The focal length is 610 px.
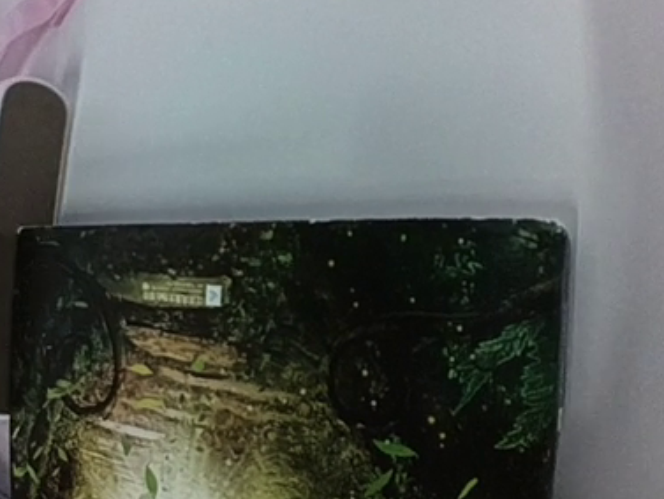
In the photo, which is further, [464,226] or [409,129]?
[409,129]

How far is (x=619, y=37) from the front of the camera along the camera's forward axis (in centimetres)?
10.1

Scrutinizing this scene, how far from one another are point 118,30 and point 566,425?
17.0 centimetres

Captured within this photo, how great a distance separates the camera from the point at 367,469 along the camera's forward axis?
10.2 cm

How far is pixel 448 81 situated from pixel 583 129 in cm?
3.0

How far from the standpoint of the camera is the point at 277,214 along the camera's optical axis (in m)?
0.14

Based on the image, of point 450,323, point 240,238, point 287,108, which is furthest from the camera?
point 287,108

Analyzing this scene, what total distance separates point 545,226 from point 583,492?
0.158ft

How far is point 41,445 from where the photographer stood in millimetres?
143

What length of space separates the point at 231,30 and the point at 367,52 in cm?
4.4

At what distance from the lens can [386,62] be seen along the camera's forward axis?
0.416 feet

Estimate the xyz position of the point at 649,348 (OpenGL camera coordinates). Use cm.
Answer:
(5.4, -1.7, -9.4)

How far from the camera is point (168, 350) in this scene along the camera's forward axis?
0.12m

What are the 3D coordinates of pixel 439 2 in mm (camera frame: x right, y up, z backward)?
(23, 53, -122)

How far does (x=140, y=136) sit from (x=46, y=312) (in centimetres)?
5.6

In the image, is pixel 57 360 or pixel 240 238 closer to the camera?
pixel 240 238

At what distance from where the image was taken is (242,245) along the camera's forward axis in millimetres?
119

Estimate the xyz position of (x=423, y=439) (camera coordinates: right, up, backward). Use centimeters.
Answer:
(1.5, -3.2, -9.8)

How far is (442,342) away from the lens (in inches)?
3.88

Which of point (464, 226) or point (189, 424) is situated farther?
point (189, 424)

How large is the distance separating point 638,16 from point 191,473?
0.420ft

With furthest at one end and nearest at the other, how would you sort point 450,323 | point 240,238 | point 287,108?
1. point 287,108
2. point 240,238
3. point 450,323

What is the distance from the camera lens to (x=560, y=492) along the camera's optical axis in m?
0.10
